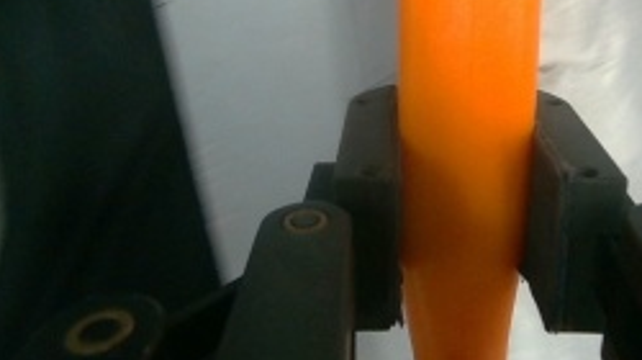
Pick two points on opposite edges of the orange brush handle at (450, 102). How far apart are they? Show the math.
True size ≈ 2.1 cm
Opposite edges: (401, 102), (532, 102)
Apparent size = 532 - 401 = 131 px
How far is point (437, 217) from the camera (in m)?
0.090
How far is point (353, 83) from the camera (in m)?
0.162
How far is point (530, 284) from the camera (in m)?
0.089
